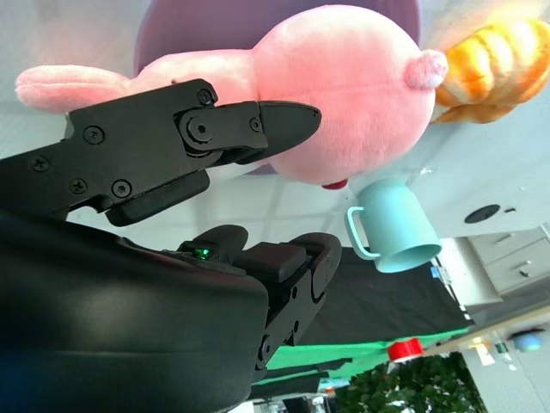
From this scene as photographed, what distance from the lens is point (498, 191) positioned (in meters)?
0.510

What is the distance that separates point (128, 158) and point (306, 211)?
1.235ft

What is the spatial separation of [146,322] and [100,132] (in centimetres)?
4.0

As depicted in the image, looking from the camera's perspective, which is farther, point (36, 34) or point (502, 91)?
point (502, 91)

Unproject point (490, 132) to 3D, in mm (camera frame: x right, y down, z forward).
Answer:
(241, -87, 380)

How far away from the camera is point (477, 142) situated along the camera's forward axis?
391 mm

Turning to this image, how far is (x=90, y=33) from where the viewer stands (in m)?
0.214

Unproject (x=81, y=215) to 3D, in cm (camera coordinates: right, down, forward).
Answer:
(-21.1, 0.7, 36.1)

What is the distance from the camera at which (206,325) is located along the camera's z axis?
0.071m

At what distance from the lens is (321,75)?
6.08 inches

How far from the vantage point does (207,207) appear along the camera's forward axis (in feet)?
1.292

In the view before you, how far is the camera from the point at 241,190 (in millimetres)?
379

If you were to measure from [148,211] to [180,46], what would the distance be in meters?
0.181

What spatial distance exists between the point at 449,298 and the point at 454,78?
0.879 m

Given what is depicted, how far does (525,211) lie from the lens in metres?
0.600

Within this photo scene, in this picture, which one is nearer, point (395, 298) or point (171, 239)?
point (171, 239)

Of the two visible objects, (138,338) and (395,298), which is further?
(395,298)

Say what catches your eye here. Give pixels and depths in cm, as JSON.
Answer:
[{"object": "doll", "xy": [352, 95], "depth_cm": 15.6}, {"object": "plate", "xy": [216, 26], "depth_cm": 21.8}]
